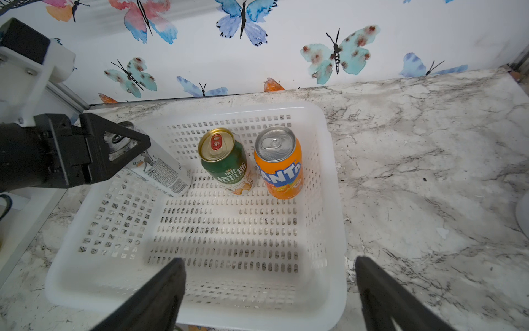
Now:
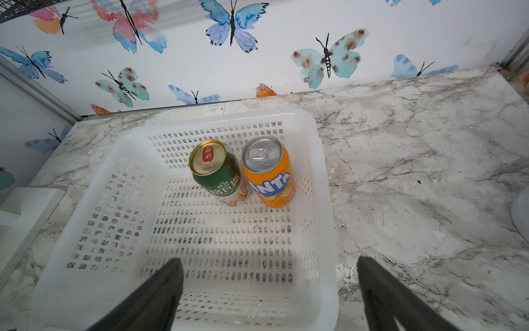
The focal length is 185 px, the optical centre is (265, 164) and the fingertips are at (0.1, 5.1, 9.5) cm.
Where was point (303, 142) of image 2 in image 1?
[311, 136]
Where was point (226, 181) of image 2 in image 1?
[233, 169]
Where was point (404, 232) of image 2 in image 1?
[409, 227]
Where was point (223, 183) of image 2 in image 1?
[230, 171]
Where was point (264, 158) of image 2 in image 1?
[278, 148]
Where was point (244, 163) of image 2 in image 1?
[257, 151]
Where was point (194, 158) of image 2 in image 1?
[203, 145]
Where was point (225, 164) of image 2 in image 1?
[233, 153]
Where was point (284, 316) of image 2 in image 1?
[291, 302]
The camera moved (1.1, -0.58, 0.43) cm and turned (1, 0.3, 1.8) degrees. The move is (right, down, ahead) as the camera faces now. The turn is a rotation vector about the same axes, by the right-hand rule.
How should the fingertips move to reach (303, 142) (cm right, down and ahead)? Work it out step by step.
Match in image 1: (311, 136)
Lens distortion: small
Without the rotation = (311, 136) rotated by (-1, -0.3, -1.8) degrees = (309, 138)
Disparity in x = 309 - 303 = 6 px, too small to triangulate
Depth ≈ 27.7 cm
Right of the camera ≈ 5.6 cm
Down from the camera ≈ -3.1 cm
Offset = (right, down, depth) - fingertips = (5.6, -3.1, 27.7) - (0.1, 5.1, 9.5) = (5.5, -8.2, 18.2) cm
Between the fingers? no
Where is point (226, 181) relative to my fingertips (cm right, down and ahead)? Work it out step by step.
Match in image 1: (233, 169)
Lens distortion: small
Without the rotation = (233, 169) rotated by (-1, -0.3, -1.8) degrees = (232, 173)
Disparity in y = 173 - 181 = -8 px, too small to triangulate
Depth ≈ 25.1 cm
Right of the camera = (x - centre x) * depth / focal length = (226 - 265) * 25.1 / 185 = -5.3 cm
Down from the camera = (y - centre y) * depth / focal length = (181 - 164) * 25.1 / 185 = 2.3 cm
Offset = (right, down, depth) - fingertips = (-5.3, 2.3, 25.1) - (0.1, 5.1, 9.5) = (-5.4, -2.8, 15.6) cm
Between the fingers? no
